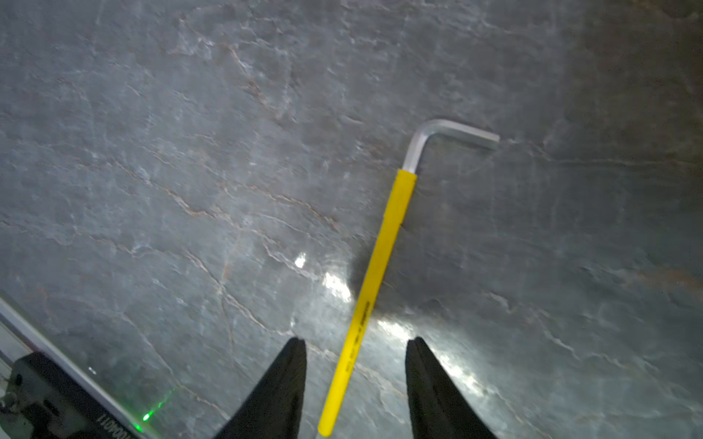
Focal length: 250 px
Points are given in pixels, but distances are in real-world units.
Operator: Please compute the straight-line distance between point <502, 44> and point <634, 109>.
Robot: approximately 56 millimetres
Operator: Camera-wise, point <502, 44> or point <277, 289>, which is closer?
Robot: point <502, 44>
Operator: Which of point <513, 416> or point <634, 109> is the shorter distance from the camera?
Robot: point <634, 109>
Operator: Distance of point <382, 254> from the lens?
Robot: approximately 117 millimetres
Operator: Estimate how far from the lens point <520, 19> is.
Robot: approximately 102 millimetres
